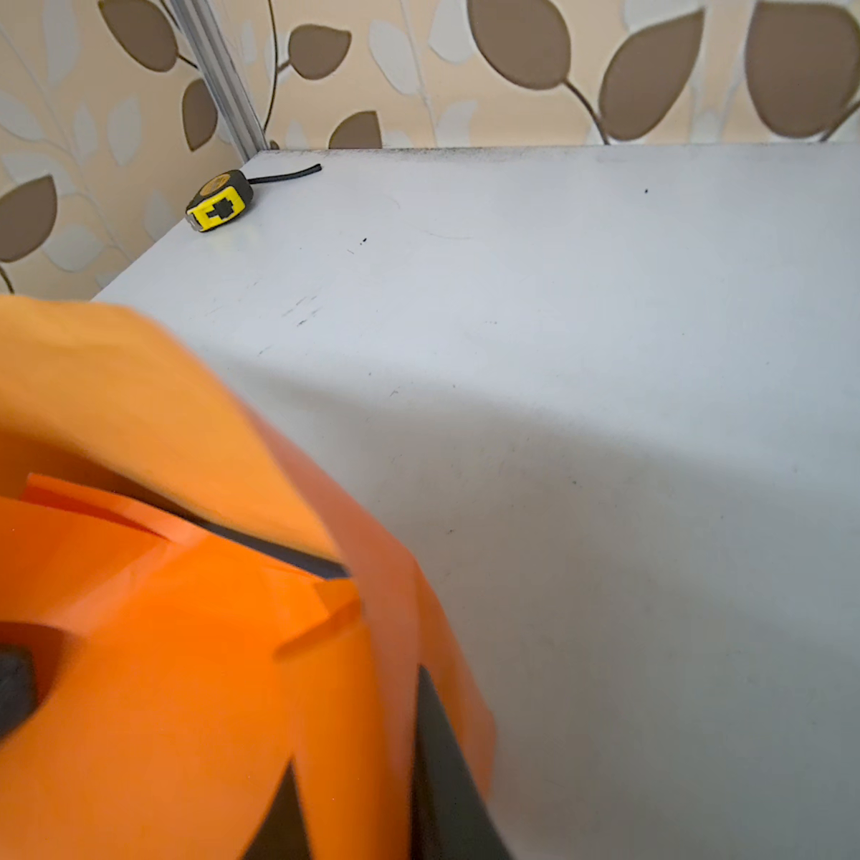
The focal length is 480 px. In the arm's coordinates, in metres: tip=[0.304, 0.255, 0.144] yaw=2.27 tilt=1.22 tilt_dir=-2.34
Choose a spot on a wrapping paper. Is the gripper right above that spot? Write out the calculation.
Wrapping paper: at (131, 671)
Going straight down, the gripper lands at: (373, 695)
Error right in the image ≈ -0.075 m
Error up in the image ≈ 0.015 m
Image right, in the arm's axes = (cos(yaw), sin(yaw)) = (cos(2.27), sin(2.27)) = (-0.644, 0.765)
Image up, in the arm's axes = (-sin(yaw), cos(yaw)) = (-0.765, -0.644)
Move = error right · image right + error up · image up = -0.075 · (-0.644, 0.765) + 0.015 · (-0.765, -0.644) = (0.037, -0.067) m
New position = tip + move = (0.304, 0.255) + (0.037, -0.067) = (0.341, 0.188) m
Length of the move = √(0.037² + (-0.067)²) = 0.077 m
Lined up (within 0.02 m)? 0.077 ≥ 0.02, so no
